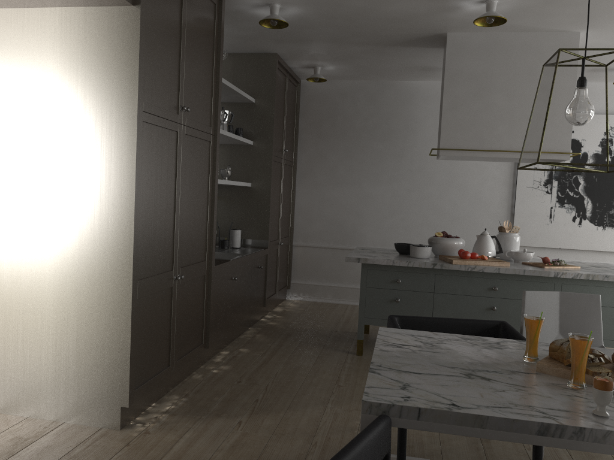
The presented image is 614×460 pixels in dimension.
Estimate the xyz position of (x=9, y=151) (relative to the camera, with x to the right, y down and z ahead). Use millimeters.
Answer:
(-1404, -369, 2508)

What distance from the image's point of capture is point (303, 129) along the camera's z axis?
5718 mm

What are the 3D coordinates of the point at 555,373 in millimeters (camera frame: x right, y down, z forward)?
(817, 472, 1749)

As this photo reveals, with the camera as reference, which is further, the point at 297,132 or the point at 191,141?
the point at 297,132

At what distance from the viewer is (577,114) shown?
1706 mm

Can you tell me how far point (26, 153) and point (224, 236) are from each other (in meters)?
2.45

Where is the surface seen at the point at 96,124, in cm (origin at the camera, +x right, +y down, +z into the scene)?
(-96, -48, 242)

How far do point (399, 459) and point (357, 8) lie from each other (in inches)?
107

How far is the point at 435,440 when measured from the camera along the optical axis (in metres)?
2.54

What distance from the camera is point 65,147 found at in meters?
2.45

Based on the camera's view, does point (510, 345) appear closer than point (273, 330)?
Yes

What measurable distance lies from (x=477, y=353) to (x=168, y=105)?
1.90 meters

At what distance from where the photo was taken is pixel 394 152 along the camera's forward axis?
5.55 meters

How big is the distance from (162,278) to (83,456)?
0.91 m

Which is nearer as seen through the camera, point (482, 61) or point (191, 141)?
point (191, 141)

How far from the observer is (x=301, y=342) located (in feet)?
13.5

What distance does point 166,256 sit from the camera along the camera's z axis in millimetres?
2820

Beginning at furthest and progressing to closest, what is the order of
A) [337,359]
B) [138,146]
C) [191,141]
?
[337,359] → [191,141] → [138,146]

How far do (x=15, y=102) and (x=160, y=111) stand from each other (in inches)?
25.8

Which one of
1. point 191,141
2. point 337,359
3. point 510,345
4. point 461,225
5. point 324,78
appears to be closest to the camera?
point 510,345

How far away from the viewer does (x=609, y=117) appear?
16.8 feet

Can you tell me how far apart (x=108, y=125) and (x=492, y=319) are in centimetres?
273

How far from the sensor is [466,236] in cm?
546
